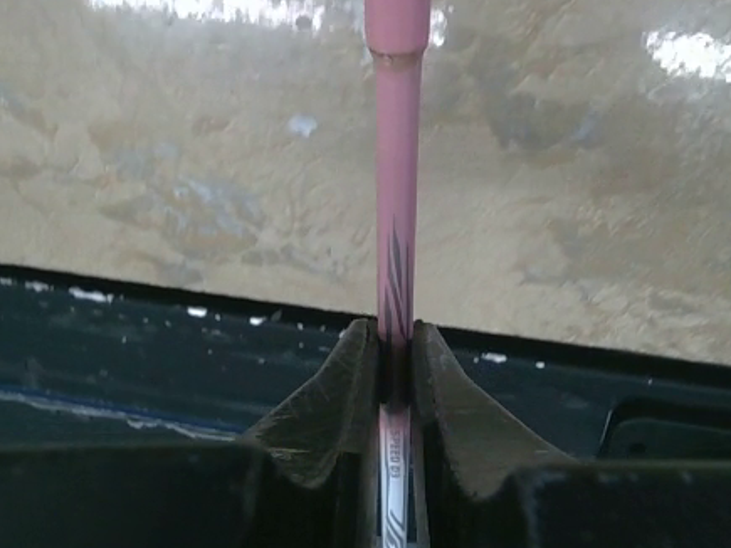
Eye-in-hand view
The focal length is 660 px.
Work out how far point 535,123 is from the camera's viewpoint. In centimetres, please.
19.1 centimetres.

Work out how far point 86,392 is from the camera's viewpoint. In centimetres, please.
29.6 centimetres.

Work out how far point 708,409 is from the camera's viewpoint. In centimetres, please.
22.9 centimetres.

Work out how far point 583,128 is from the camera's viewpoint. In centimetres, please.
18.9 centimetres.

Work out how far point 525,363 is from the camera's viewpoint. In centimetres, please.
23.7 centimetres.

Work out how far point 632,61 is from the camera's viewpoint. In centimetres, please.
17.5 centimetres.

